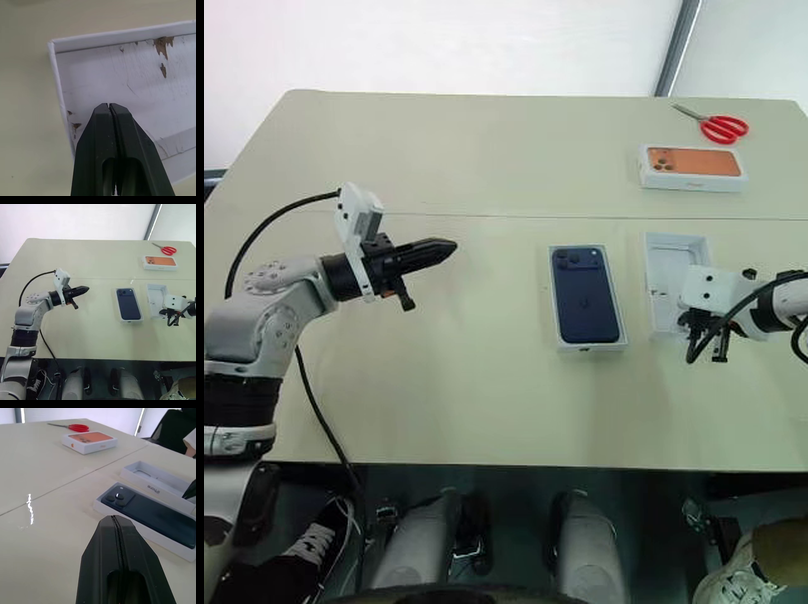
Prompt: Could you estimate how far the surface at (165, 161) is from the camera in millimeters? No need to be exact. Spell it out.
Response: One hundred nineteen millimetres

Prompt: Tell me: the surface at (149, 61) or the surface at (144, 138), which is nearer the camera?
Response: The surface at (144, 138)

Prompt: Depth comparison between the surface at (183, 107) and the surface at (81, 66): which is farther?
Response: The surface at (183, 107)

